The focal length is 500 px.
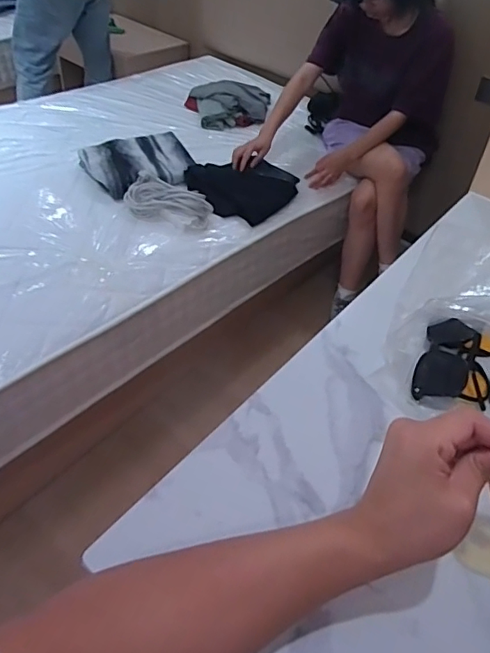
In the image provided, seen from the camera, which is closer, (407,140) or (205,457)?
(205,457)

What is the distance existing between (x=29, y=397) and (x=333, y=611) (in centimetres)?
89.8

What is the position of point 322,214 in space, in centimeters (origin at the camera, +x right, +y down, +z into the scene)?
(26.8, -39.4, 169.7)

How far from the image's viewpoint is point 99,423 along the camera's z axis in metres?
1.47

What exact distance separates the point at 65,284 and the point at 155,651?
1.03 metres

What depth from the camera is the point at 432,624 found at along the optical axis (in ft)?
1.30

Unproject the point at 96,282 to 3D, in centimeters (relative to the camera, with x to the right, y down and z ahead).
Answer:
(-35.6, -11.3, 124.7)

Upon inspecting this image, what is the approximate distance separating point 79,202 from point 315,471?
1.23m

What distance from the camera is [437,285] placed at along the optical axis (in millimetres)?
648

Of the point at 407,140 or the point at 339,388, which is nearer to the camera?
the point at 339,388

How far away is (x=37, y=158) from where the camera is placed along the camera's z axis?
1.63 m

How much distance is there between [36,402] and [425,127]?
1491 millimetres

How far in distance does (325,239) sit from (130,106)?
95.4cm

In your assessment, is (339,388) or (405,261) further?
(405,261)

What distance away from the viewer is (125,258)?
1.32m

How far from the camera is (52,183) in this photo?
154.6 cm

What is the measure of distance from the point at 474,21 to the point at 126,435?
1.89m

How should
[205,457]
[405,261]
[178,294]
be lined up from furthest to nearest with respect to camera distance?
[178,294]
[405,261]
[205,457]

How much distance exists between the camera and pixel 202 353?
65.53 inches

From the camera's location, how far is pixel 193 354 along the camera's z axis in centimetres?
164.3

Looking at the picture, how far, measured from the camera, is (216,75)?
233.2 cm

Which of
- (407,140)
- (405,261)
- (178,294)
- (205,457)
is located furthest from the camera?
(407,140)

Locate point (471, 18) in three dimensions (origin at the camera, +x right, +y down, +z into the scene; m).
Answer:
(0.846, -1.157, 1.702)
